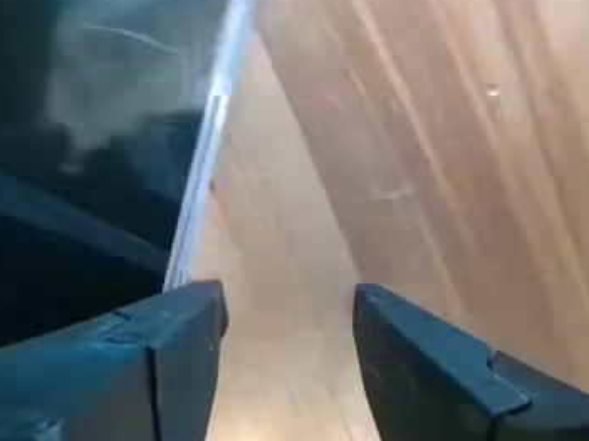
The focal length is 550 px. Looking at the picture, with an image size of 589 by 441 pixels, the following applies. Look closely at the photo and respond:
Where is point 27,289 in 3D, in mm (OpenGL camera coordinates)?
(-52, -14, -101)

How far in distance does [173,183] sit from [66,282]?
0.095 feet

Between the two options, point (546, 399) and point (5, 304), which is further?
point (5, 304)

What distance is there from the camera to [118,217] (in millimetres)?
101

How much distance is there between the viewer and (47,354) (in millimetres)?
64

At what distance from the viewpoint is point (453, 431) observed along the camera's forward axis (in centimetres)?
6.9

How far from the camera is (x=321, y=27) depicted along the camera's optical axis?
0.335 feet

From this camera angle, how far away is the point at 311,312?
112 millimetres

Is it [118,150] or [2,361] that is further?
[118,150]

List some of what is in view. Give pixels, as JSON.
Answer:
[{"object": "case", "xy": [205, 160]}]

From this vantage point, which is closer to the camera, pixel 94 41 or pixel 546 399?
pixel 546 399

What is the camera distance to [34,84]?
3.71 inches

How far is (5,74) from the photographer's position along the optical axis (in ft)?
0.306

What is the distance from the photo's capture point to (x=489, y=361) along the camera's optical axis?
73mm

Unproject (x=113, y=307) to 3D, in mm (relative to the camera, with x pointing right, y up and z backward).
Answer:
(-36, -17, -104)

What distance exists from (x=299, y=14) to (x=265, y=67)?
0.46 inches

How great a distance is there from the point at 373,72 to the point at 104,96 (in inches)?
2.01

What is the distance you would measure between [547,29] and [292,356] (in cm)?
8.1
